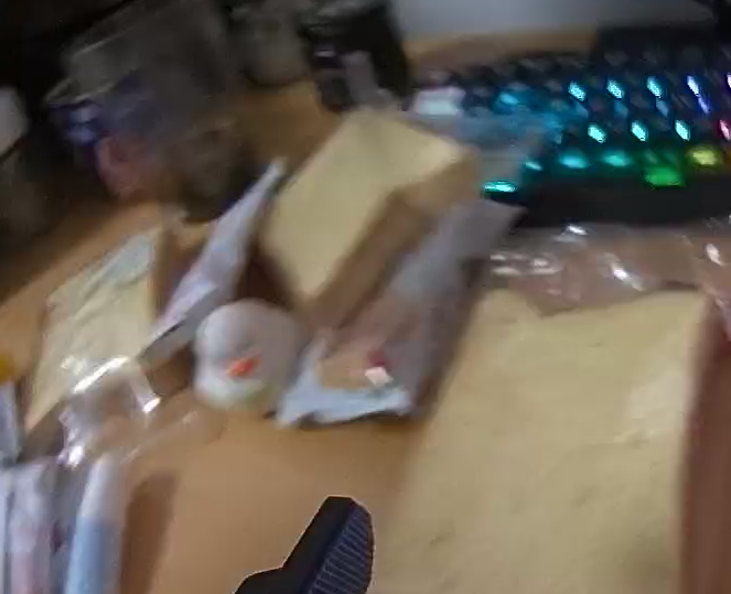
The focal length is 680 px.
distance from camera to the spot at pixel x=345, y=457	23 cm
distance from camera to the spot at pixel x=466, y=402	20 cm
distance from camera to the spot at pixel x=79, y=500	24 cm
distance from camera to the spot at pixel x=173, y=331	26 cm
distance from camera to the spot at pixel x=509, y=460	18 cm
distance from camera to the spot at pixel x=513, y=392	20 cm
